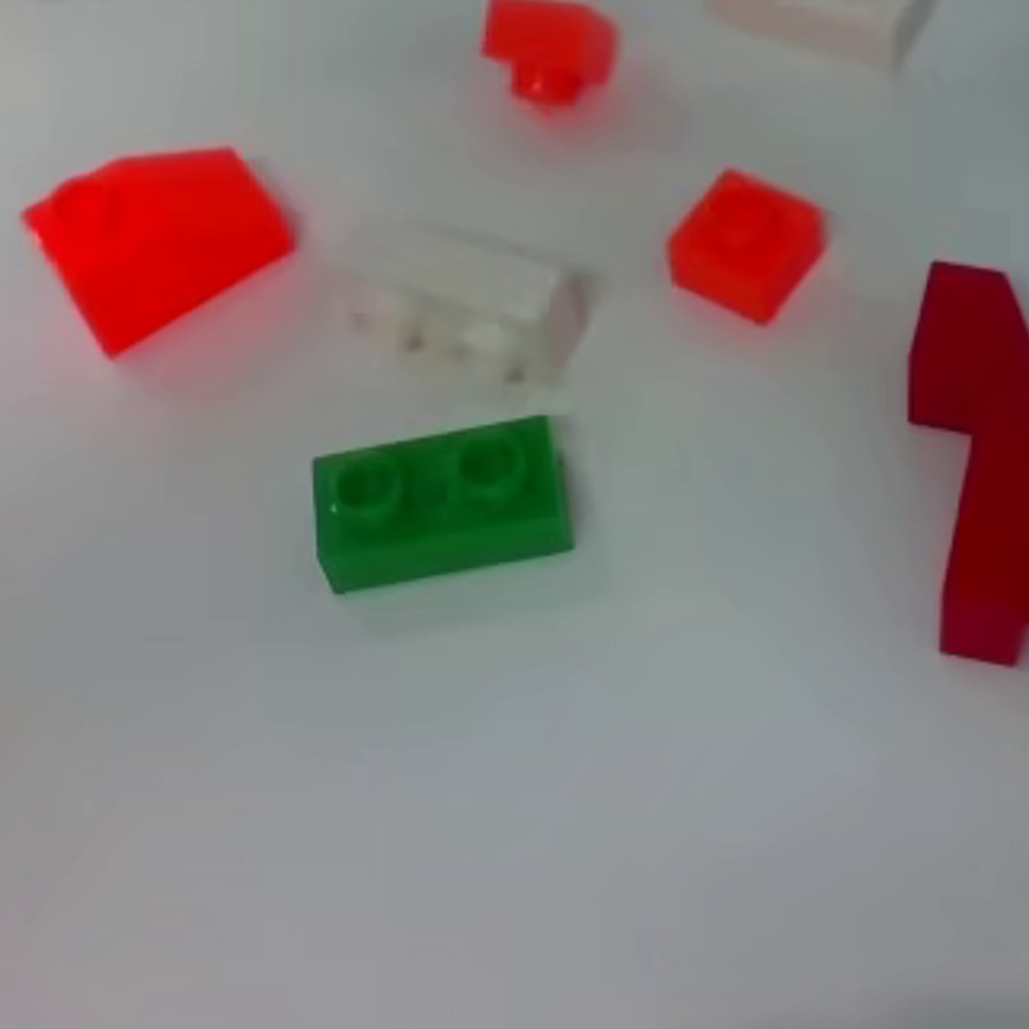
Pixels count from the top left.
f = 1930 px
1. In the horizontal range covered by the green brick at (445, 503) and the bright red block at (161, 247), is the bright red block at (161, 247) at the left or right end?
left
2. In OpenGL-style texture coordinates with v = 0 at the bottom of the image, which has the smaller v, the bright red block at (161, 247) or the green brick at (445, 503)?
the green brick
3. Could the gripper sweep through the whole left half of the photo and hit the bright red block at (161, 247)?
yes
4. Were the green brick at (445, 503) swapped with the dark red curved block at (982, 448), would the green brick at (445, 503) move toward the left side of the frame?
no
